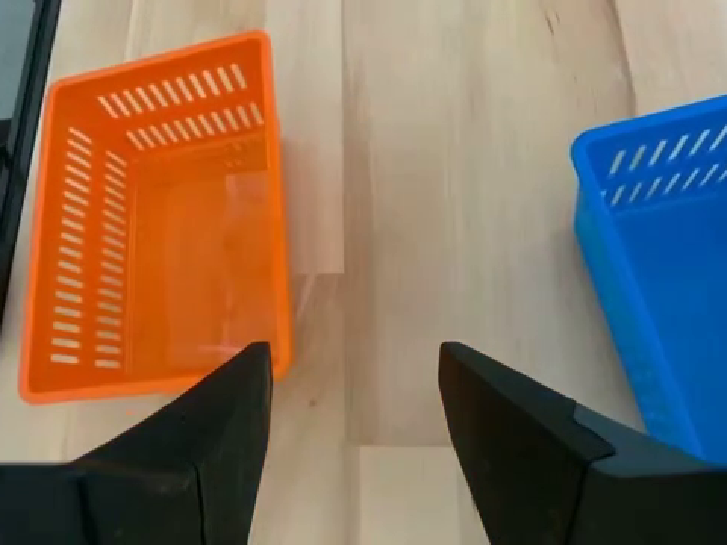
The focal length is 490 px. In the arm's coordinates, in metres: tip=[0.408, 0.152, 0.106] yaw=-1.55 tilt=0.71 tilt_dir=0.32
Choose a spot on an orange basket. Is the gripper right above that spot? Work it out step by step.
Orange basket: pixel (159, 286)
Spot straight below the gripper: (406, 398)
Offset right in the picture ≈ -0.123 m
Offset up in the picture ≈ 0.059 m
Picture right, in the arm's axes = (cos(yaw), sin(yaw)) = (cos(-1.55), sin(-1.55)) = (0.021, -1.000)
Picture up, in the arm's axes = (-sin(yaw), cos(yaw)) = (1.000, 0.021)
Move = offset right × picture right + offset up × picture up = -0.123 × (0.021, -1.000) + 0.059 × (1.000, 0.021) = (0.056, 0.124) m
Target = tip + move = (0.408, 0.152) + (0.056, 0.124) = (0.464, 0.276) m
Length of the move = √(0.056² + 0.124²) = 0.136 m
Lined up (within 0.02 m)? 0.136 ≥ 0.02, so no
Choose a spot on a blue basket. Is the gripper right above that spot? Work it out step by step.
Blue basket: pixel (691, 183)
Spot straight below the gripper: (406, 398)
Offset right in the picture ≈ 0.121 m
Offset up in the picture ≈ 0.082 m
Picture right, in the arm's axes = (cos(yaw), sin(yaw)) = (cos(-1.55), sin(-1.55)) = (0.021, -1.000)
Picture up, in the arm's axes = (-sin(yaw), cos(yaw)) = (1.000, 0.021)
Move = offset right × picture right + offset up × picture up = 0.121 × (0.021, -1.000) + 0.082 × (1.000, 0.021) = (0.085, -0.119) m
Target = tip + move = (0.408, 0.152) + (0.085, -0.119) = (0.493, 0.033) m
Length of the move = √(0.085² + (-0.119)²) = 0.146 m
Lined up (within 0.02 m)? 0.146 ≥ 0.02, so no
